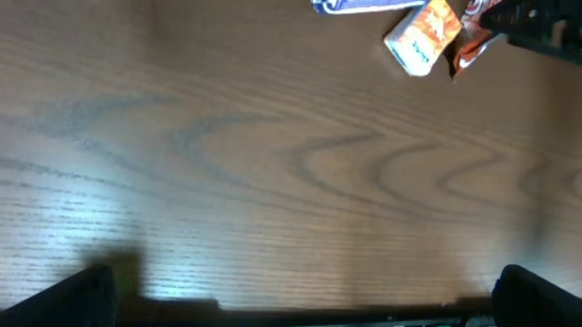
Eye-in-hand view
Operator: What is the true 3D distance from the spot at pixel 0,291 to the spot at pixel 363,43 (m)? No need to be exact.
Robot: Roughly 0.39 m.
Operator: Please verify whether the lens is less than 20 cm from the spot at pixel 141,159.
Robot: no
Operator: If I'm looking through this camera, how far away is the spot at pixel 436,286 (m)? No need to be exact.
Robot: I'd say 0.50 m.
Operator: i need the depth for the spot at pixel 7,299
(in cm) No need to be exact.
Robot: It's roughly 32 cm from the lens.
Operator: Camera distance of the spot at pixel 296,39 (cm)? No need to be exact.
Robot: Somewhere near 38 cm.
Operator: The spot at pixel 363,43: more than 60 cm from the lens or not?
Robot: no
